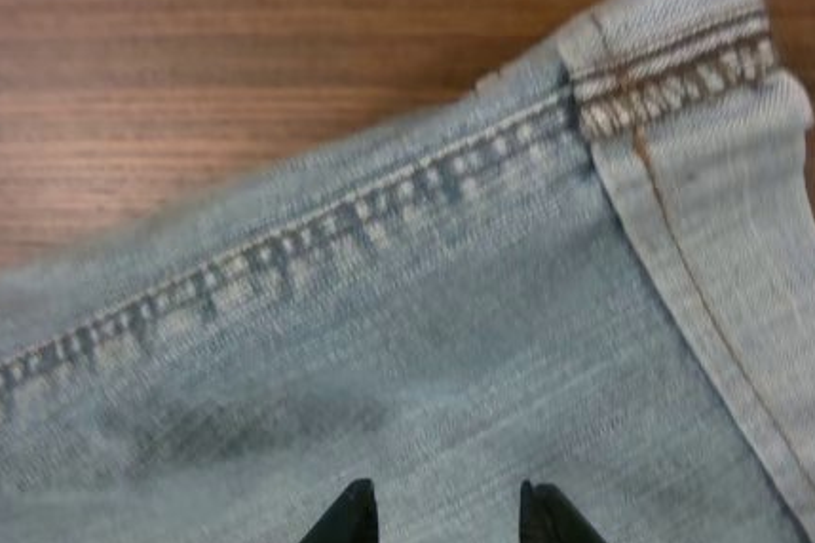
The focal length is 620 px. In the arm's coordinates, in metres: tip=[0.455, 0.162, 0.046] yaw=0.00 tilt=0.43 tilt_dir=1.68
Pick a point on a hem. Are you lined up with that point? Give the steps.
Hem: pixel (755, 306)
Going straight down, the gripper lands at: (475, 428)
Offset right in the image ≈ 0.065 m
Offset up in the image ≈ 0.030 m
Image right, in the arm's axes = (cos(yaw), sin(yaw)) = (cos(0.00), sin(0.00)) = (1.000, 0.000)
Image up, in the arm's axes = (-sin(yaw), cos(yaw)) = (0.000, 1.000)
Move = offset right * image right + offset up * image up = 0.065 * (1.000, 0.000) + 0.030 * (0.000, 1.000) = (0.065, 0.030) m
Target = tip + move = (0.455, 0.162) + (0.065, 0.030) = (0.520, 0.192) m
Length of the move = sqrt(0.065^2 + 0.030^2) = 0.072 m
Lined up (within 0.02 m)? 0.072 >= 0.02, so no
